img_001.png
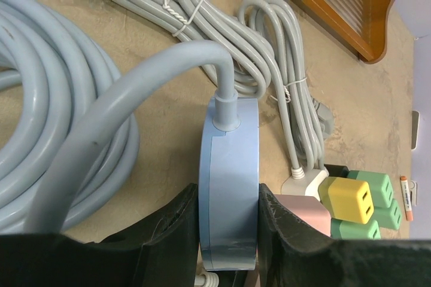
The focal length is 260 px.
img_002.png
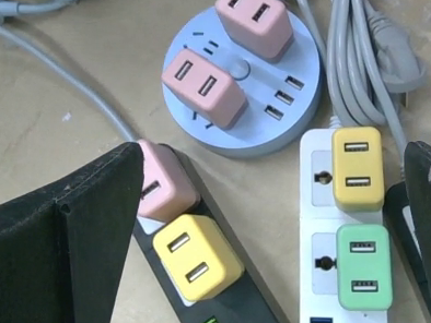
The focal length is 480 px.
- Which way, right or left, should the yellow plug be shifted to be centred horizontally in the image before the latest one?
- Left.
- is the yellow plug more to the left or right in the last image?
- Right.
